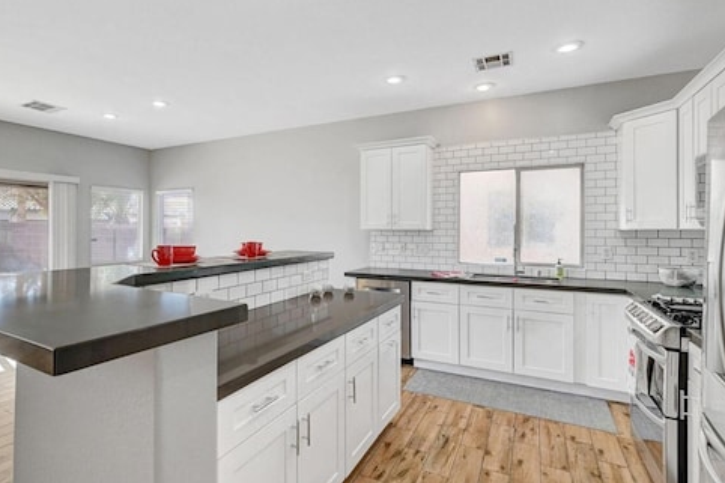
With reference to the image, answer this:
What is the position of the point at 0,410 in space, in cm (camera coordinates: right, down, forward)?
(-276, 128, 289)

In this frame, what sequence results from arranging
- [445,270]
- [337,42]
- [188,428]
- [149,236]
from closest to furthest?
[188,428] → [337,42] → [445,270] → [149,236]

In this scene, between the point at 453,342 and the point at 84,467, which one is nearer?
the point at 84,467

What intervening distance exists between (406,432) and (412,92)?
3.02 m

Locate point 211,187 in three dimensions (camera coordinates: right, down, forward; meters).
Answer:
(-2.32, -0.83, 6.01)

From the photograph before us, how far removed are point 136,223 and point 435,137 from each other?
16.4 ft

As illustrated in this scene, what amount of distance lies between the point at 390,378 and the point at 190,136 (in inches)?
181

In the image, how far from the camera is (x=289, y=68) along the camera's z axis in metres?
3.32

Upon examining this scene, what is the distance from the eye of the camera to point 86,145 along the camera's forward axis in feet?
18.0

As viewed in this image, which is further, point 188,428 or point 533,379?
point 533,379

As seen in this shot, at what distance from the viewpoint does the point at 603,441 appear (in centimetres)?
294

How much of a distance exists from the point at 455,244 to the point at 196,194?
13.0ft

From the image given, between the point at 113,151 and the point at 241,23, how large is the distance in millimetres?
4568

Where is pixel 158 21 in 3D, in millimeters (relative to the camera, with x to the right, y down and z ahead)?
(-1315, -1414, 2463)

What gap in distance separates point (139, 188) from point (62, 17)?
175 inches

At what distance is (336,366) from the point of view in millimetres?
1977

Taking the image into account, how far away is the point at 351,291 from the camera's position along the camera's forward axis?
2.99 m

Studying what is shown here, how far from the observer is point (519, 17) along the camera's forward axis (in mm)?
2629

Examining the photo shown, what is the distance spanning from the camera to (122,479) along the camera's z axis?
3.40ft

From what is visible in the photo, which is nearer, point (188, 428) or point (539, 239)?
point (188, 428)

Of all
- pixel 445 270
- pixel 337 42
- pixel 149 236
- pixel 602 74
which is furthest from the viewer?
pixel 149 236

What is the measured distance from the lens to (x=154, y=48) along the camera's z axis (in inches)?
112

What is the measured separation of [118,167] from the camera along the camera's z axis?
5994mm
